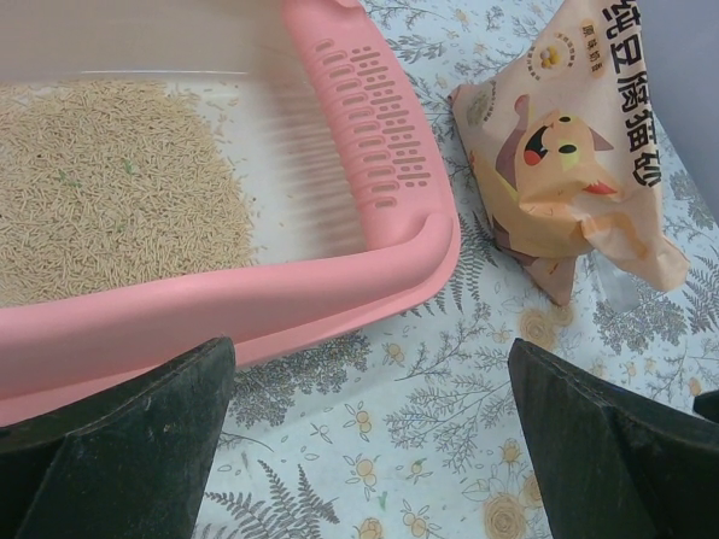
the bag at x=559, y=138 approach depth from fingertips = 25.9cm
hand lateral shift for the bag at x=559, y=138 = right 14.7cm
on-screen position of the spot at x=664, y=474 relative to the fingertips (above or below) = below
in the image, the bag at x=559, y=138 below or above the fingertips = above
